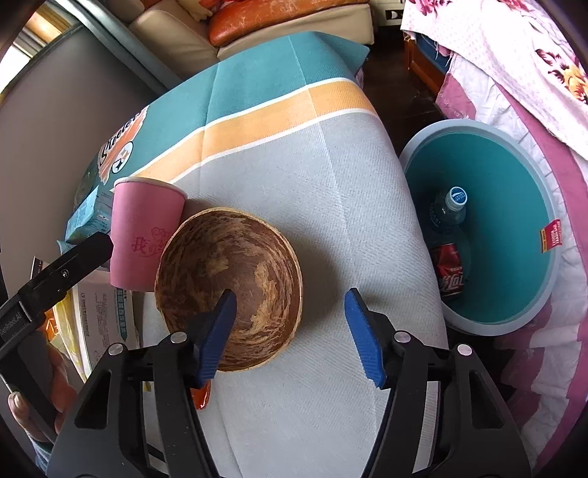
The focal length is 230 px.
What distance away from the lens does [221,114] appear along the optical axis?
21.3 centimetres

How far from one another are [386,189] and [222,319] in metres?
0.12

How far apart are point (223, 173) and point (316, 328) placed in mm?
146

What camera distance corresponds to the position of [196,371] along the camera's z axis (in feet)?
0.21

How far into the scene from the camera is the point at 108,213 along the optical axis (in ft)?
0.70

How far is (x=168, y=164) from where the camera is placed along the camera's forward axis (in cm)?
22.2

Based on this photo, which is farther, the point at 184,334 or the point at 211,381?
the point at 211,381

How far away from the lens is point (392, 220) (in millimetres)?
133

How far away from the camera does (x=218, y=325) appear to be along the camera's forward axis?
90 millimetres

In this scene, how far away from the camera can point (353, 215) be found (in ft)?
0.47

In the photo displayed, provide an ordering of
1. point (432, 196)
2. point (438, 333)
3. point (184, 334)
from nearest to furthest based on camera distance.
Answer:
point (184, 334) < point (438, 333) < point (432, 196)

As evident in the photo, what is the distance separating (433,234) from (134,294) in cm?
42.5

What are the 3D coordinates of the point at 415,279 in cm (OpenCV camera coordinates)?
(7.6, 2.6, 12.1)

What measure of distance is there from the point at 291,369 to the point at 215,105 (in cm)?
27.3

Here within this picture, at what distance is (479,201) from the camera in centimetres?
26.2

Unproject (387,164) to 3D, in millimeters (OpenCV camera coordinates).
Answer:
(69, -51, 144)

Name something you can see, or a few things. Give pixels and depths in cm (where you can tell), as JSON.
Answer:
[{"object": "plastic bottle", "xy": [448, 210], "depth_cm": 27.2}, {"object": "red can", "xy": [450, 272], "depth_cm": 28.8}, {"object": "teal trash bin", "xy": [515, 221]}, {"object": "brown wooden bowl", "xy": [228, 279], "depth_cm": 15.8}]

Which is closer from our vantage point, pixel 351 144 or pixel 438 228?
pixel 351 144
